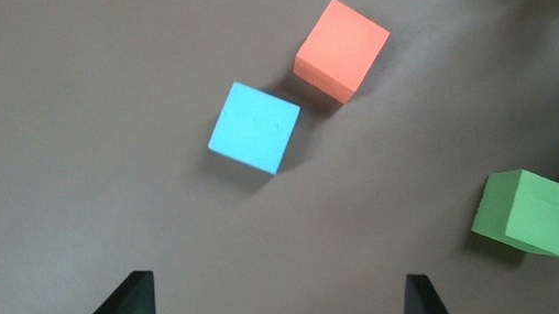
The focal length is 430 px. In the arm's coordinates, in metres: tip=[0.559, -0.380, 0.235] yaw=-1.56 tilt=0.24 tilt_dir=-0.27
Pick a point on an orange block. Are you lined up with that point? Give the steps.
Orange block: pixel (343, 44)
Where the gripper would land: (280, 238)
Offset right in the picture ≈ 0.056 m
Offset up in the picture ≈ 0.167 m
Picture right, in the arm's axes = (cos(yaw), sin(yaw)) = (cos(-1.56), sin(-1.56)) = (0.011, -1.000)
Picture up, in the arm's axes = (-sin(yaw), cos(yaw)) = (1.000, 0.011)
Move = offset right × picture right + offset up × picture up = 0.056 × (0.011, -1.000) + 0.167 × (1.000, 0.011) = (0.168, -0.054) m
Target = tip + move = (0.559, -0.380) + (0.168, -0.054) = (0.727, -0.434) m
Distance to move = √(0.168² + (-0.054)²) = 0.176 m
Lined up (within 0.02 m)? 0.176 ≥ 0.02, so no
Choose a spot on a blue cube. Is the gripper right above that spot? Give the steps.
Blue cube: pixel (255, 123)
Where the gripper would land: (280, 238)
Offset right in the picture ≈ -0.020 m
Offset up in the picture ≈ 0.099 m
Picture right, in the arm's axes = (cos(yaw), sin(yaw)) = (cos(-1.56), sin(-1.56)) = (0.011, -1.000)
Picture up, in the arm's axes = (-sin(yaw), cos(yaw)) = (1.000, 0.011)
Move = offset right × picture right + offset up × picture up = -0.020 × (0.011, -1.000) + 0.099 × (1.000, 0.011) = (0.099, 0.021) m
Target = tip + move = (0.559, -0.380) + (0.099, 0.021) = (0.658, -0.359) m
Distance to move = √(0.099² + 0.021²) = 0.101 m
Lined up (within 0.02 m)? 0.101 ≥ 0.02, so no
